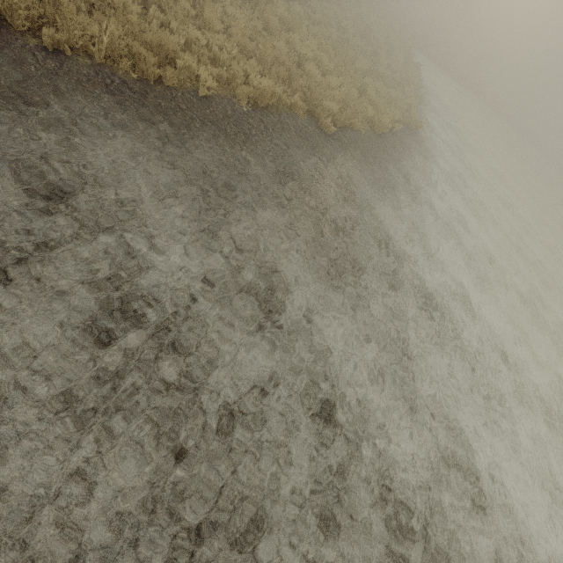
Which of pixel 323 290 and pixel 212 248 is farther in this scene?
pixel 323 290

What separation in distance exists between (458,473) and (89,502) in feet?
19.9

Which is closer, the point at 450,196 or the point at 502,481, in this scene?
the point at 502,481

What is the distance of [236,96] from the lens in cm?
739

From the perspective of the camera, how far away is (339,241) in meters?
6.80

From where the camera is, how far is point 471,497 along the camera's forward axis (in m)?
5.26

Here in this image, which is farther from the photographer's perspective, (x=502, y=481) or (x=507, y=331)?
(x=507, y=331)

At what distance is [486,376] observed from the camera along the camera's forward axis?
7453 millimetres

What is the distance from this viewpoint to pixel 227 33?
8477mm

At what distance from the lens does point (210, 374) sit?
387 cm

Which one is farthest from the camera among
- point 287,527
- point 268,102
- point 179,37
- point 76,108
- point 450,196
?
point 450,196

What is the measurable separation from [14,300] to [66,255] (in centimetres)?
76

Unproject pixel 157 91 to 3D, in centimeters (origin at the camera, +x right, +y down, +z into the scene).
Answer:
(-260, -396, 588)

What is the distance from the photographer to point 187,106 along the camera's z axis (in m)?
6.17

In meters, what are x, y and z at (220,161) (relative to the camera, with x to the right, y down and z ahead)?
(-1.29, -2.53, 5.92)

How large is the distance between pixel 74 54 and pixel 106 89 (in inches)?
33.7

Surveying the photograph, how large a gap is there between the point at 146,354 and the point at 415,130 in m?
17.0

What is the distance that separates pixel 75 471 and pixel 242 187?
201 inches

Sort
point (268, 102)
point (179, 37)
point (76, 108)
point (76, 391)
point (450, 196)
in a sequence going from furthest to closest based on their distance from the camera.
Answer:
1. point (450, 196)
2. point (268, 102)
3. point (179, 37)
4. point (76, 108)
5. point (76, 391)

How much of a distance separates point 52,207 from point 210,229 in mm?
2193

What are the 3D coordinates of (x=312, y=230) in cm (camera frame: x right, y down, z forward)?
(72, -116, 646)

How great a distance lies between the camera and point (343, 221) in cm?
732

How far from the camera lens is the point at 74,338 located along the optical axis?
129 inches
